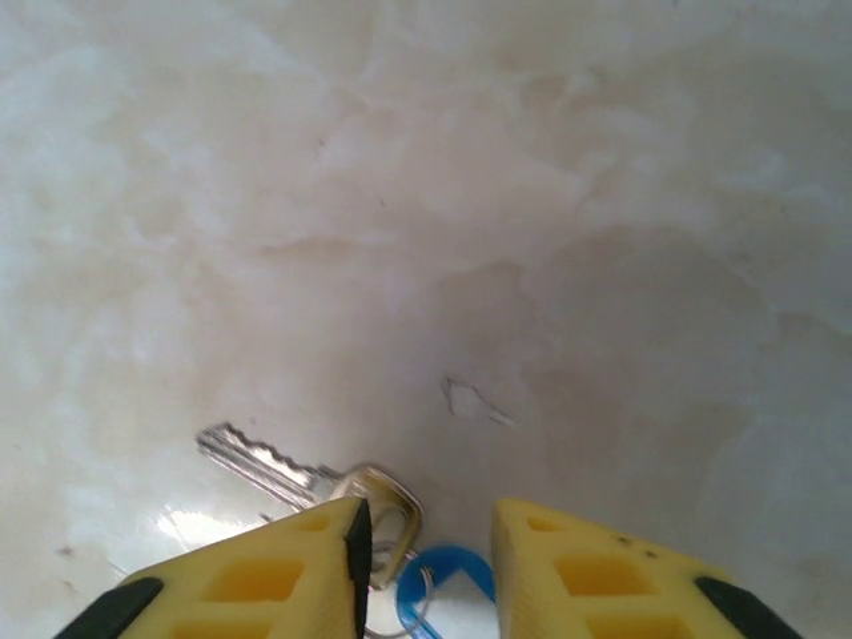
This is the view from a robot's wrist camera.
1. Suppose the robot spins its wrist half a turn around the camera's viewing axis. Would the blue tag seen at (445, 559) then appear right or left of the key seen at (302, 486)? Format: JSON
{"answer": "left"}
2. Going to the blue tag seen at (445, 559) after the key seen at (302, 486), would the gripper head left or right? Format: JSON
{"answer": "right"}
